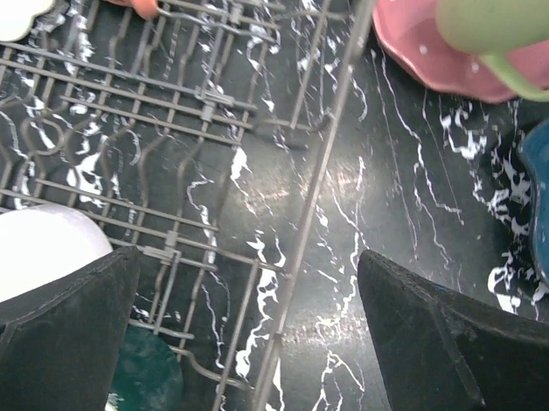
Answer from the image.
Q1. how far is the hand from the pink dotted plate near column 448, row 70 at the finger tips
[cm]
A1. ~26 centimetres.

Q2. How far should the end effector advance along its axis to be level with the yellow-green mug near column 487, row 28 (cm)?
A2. ~15 centimetres.

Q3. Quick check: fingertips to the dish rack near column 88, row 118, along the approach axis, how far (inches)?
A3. ~7 inches.

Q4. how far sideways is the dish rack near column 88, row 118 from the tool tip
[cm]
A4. 13 centimetres to the left.

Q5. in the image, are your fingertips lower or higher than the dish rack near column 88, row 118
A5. Lower.

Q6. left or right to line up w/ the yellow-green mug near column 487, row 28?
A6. Right.

